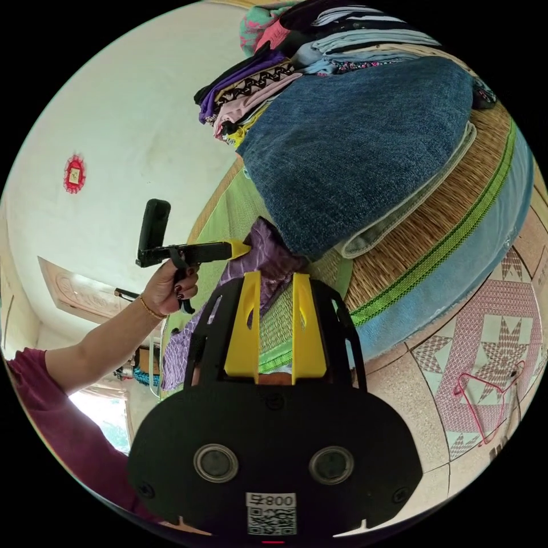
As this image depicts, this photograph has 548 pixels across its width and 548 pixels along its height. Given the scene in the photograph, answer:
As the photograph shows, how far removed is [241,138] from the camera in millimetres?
623

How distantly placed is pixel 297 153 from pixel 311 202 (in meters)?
0.129

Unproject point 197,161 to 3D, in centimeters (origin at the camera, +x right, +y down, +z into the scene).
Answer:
(-76.8, -113.3, 118.5)

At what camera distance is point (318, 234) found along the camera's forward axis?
0.149 metres

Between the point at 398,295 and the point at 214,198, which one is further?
the point at 214,198

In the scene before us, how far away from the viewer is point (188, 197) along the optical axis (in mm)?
1429

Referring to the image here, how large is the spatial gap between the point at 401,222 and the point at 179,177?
5.950 ft

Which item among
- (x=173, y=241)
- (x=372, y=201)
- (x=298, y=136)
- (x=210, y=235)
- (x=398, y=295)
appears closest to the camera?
(x=372, y=201)

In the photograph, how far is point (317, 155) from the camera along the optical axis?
0.598ft

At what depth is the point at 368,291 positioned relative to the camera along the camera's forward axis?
21.7 centimetres

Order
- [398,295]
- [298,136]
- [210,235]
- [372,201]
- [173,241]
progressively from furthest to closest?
[173,241], [210,235], [298,136], [398,295], [372,201]

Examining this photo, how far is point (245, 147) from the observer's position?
470 mm

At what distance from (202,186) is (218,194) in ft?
1.145

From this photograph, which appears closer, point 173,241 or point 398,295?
point 398,295

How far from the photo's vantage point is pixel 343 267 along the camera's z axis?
0.256 m

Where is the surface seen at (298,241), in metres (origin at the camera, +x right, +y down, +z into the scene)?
(0.022, -0.037, 0.155)

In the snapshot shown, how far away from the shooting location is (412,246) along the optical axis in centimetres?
17.4

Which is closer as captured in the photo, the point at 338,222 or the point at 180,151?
the point at 338,222

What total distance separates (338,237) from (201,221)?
1623 mm

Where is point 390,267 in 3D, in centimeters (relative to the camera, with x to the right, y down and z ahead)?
(16.5, -1.7, 19.6)

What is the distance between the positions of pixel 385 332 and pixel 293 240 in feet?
0.738

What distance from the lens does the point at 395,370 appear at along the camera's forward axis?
74.1 cm

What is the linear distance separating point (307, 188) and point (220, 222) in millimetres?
889
